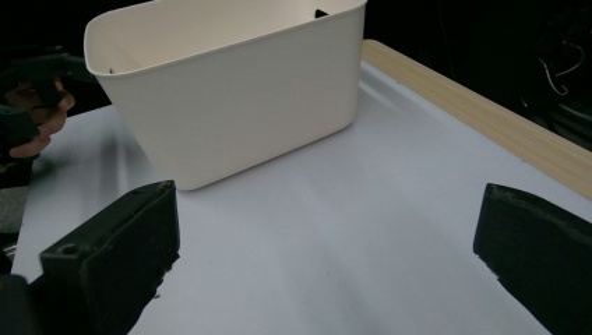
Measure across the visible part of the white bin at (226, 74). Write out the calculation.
Physical size ≈ 24.4 cm
Opposite edges: (108, 94), (356, 94)
Apparent size = 356 - 108 = 248 px
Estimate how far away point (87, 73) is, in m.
0.316
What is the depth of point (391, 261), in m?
0.256
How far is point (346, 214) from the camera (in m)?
0.295
